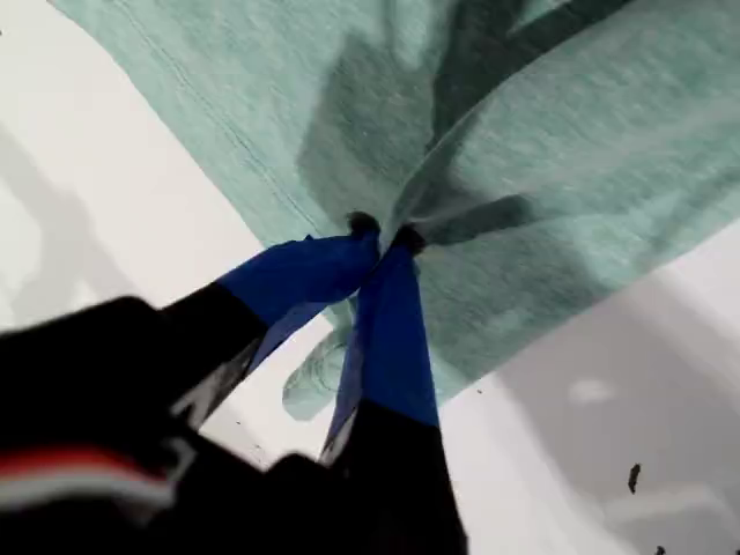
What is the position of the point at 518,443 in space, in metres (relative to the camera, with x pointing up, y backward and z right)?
(-0.053, -0.181, 0.048)

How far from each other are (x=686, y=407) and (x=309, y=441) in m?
0.144

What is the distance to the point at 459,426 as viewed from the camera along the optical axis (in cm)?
19.1

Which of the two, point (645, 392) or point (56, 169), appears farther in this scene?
point (56, 169)

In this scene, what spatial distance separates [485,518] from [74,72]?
0.709 feet

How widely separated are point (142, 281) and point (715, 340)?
206 mm

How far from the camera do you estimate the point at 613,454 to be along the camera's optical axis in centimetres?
16.5

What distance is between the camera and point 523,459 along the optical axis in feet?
0.600

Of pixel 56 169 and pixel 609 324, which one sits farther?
pixel 56 169

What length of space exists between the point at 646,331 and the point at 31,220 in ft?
0.825

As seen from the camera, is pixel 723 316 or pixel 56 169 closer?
pixel 723 316

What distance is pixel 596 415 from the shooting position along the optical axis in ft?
0.529

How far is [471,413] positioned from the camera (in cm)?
18.5

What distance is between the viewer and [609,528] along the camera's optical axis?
179mm

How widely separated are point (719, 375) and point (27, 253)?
0.285 meters

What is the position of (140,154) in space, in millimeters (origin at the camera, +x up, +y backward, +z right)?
(44, -204, -81)

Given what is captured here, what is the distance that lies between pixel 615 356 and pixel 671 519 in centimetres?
5.7

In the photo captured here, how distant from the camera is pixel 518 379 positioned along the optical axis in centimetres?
16.8

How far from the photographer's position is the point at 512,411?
17.5 centimetres

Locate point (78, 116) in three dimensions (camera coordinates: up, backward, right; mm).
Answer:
(60, -211, -106)

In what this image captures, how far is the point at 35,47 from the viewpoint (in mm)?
205
